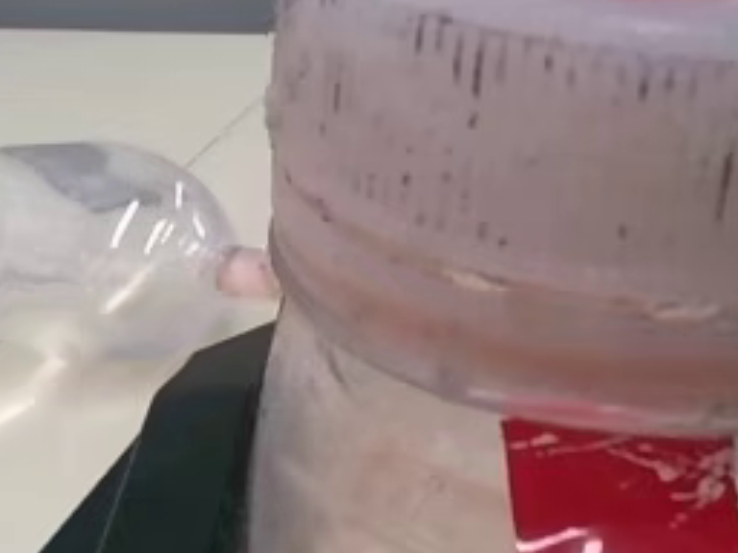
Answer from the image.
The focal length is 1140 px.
between point (x=575, y=168) and point (x=105, y=292) which is further from camera
Answer: point (x=105, y=292)
what is distance of the bottle near (x=601, y=502) to the camera
Say it as you would aloud.
Answer: six centimetres
Is the distance from the camera to point (x=217, y=312) smaller than the distance from the camera to point (x=416, y=237)?
Answer: no
How far away does point (x=93, y=505) sit from the point where this was shot? Say it as you would aloud.
Answer: seven centimetres
Point (x=439, y=416) is how far from the camera? Say it as you would aloud.
Answer: six centimetres
Quick one: depth of point (x=609, y=502)? Say it as you would aloud.
Answer: six centimetres
Quick check: how far is point (x=217, y=312) from point (x=105, y=292)? Say it as you would aloud.
Answer: three centimetres
